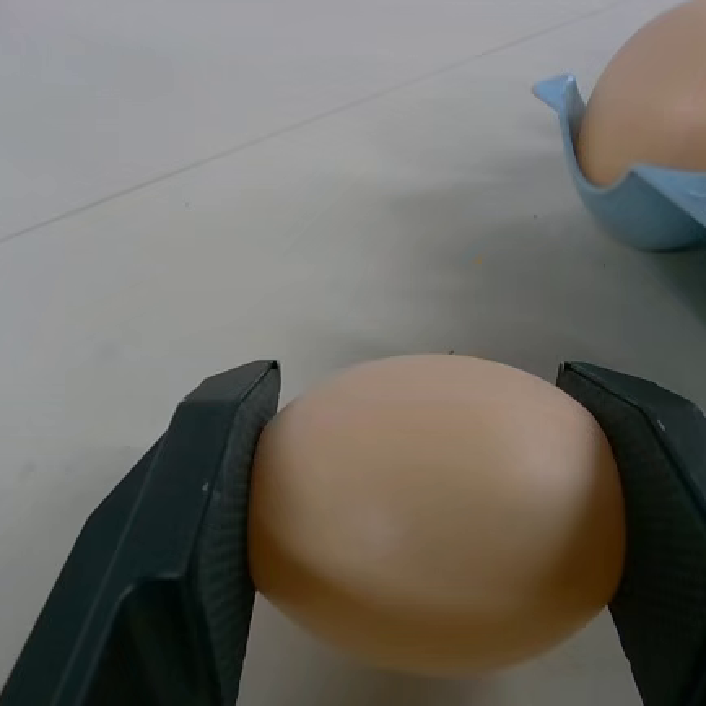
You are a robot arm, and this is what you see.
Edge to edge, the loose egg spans 0.044 m.
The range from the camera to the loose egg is 0.068 m.
